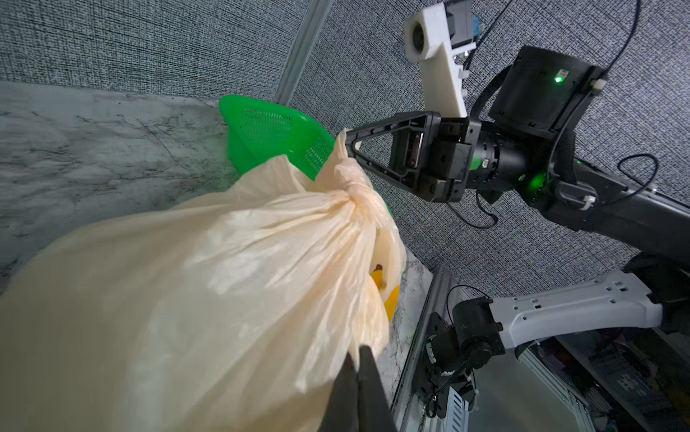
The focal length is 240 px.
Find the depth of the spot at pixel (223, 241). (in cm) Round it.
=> Looks like 7 centimetres.
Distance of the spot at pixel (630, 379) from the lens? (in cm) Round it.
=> Roughly 144 centimetres from the viewpoint.
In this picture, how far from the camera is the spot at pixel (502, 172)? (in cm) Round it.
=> Approximately 24 centimetres.
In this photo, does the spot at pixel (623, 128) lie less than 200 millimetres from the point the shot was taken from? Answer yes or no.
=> no
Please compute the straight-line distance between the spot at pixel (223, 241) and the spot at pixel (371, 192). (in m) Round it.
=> Just about 0.09 metres.
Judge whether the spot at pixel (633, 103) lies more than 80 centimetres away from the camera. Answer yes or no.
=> no
